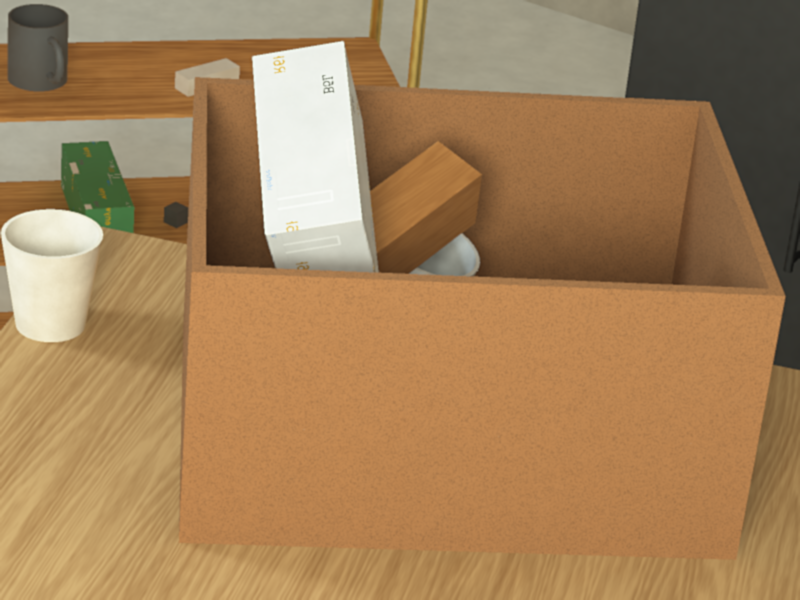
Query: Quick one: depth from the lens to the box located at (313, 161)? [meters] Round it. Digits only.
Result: 1.7
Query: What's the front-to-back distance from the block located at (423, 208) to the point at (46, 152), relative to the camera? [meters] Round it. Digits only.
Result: 2.3
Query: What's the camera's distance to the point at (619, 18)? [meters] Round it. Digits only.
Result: 4.7
